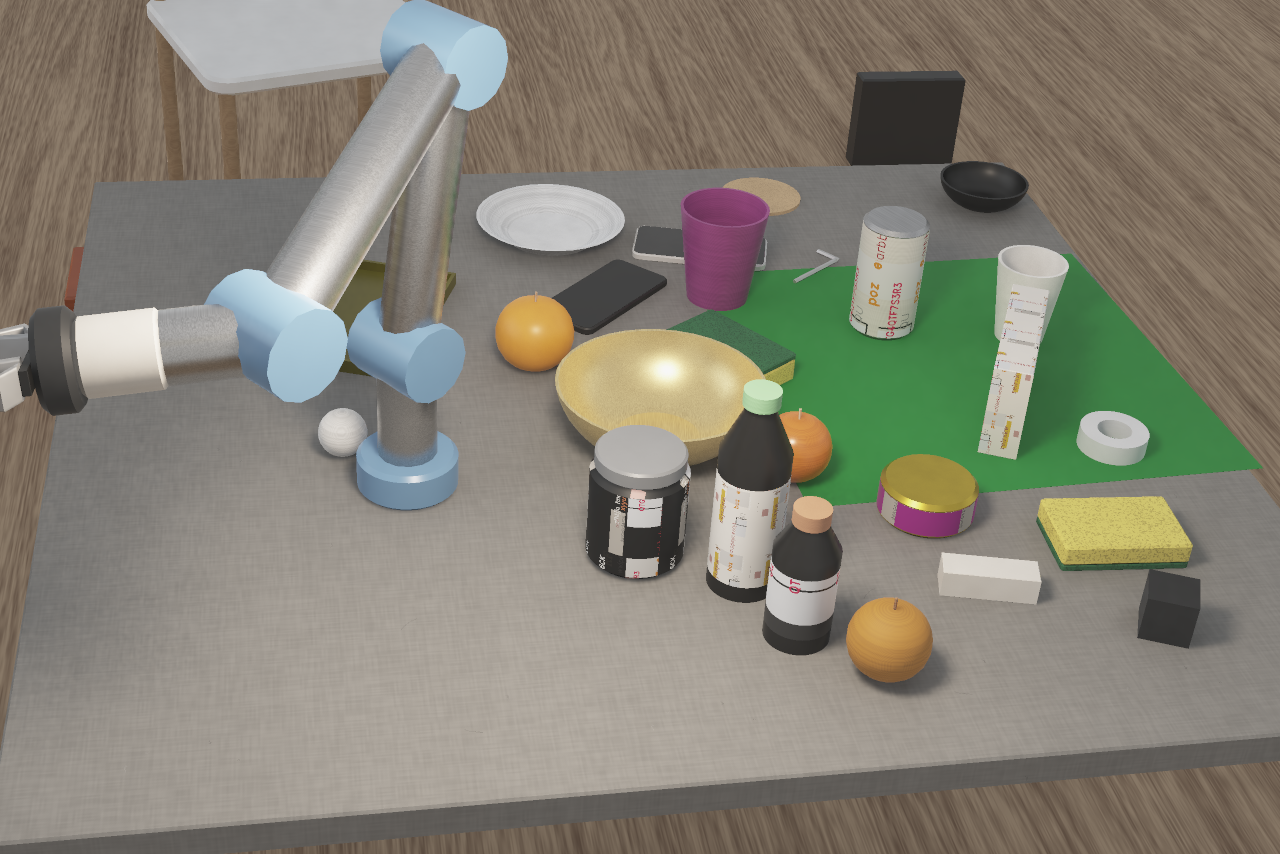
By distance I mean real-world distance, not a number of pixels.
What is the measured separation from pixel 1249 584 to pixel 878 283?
0.473 metres

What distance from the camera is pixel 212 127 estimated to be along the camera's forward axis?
12.649 ft

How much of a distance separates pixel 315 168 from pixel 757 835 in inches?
78.85

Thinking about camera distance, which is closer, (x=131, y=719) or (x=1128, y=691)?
(x=131, y=719)

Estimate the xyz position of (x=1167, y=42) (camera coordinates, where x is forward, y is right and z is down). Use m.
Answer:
(4.646, 1.367, -0.997)

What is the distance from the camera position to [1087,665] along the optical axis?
55.22 inches

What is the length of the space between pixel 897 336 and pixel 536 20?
2903 millimetres

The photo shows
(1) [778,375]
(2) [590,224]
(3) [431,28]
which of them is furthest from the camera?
(2) [590,224]

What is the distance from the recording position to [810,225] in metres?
2.018

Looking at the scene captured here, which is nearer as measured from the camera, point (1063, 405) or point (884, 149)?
point (1063, 405)

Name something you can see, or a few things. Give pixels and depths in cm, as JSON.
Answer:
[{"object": "can", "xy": [889, 272], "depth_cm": 176.4}]

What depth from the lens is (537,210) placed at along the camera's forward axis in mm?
1995

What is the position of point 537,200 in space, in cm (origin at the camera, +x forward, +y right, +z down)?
(200.2, -11.4, -25.3)

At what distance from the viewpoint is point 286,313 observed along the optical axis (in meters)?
1.141

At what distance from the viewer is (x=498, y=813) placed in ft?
4.097

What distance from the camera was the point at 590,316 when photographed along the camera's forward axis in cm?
179.9

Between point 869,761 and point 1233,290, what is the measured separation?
2.476 m

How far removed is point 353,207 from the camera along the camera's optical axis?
1228 millimetres
